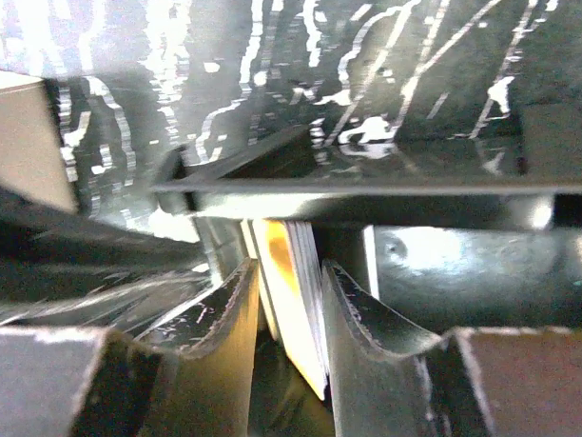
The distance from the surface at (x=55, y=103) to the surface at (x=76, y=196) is 2.7 inches.
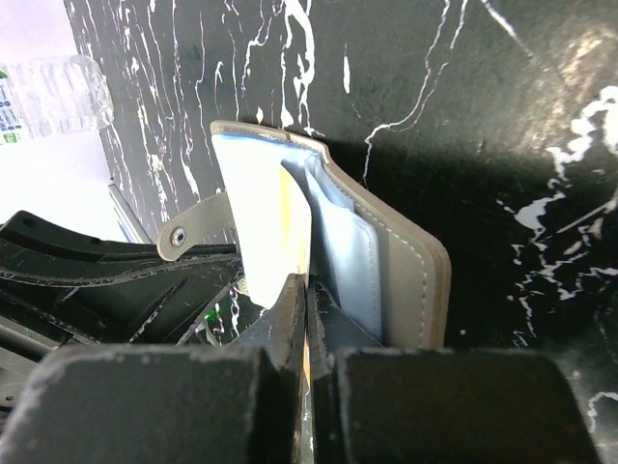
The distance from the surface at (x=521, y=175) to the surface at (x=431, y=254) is 1.1 inches.
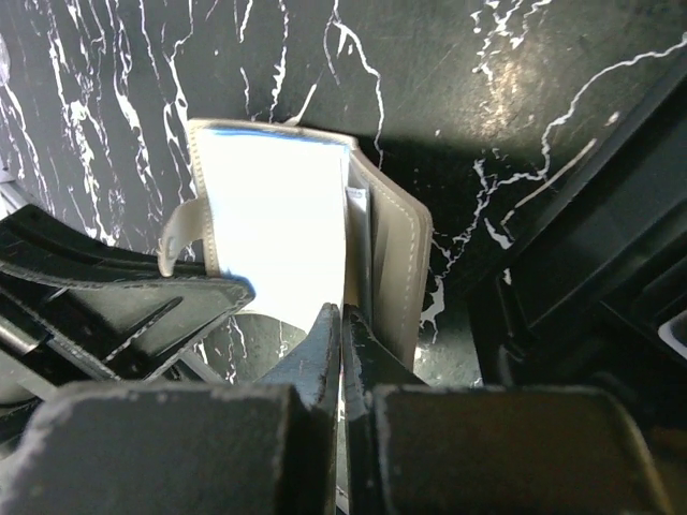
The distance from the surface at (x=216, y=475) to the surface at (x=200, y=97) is 8.6 inches.
